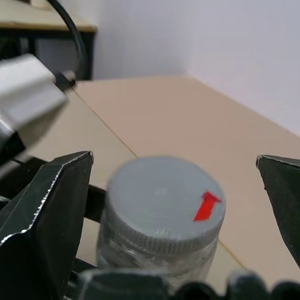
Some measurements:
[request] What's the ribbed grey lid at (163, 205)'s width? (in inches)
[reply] The ribbed grey lid at (163, 205): about 2 inches.
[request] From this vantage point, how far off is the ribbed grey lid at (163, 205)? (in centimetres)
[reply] Somewhere near 10 centimetres.
